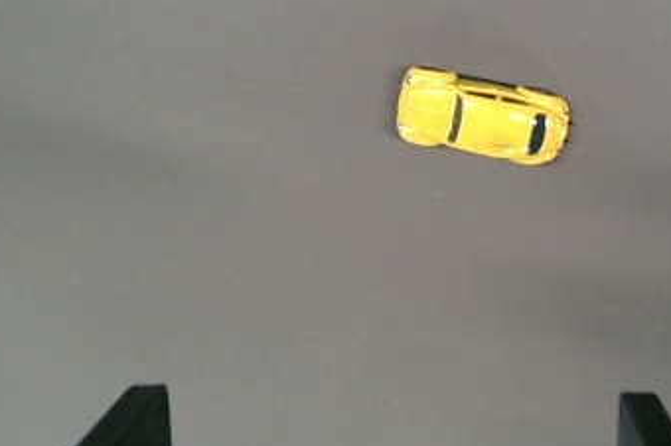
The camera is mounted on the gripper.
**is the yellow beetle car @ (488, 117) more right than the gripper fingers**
yes

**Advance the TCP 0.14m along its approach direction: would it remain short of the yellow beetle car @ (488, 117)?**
yes

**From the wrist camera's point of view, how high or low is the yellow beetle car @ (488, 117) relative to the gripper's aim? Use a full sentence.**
In the wrist view, the vertical jog that puts the tool tip in line with the yellow beetle car @ (488, 117) is 0.033m up.

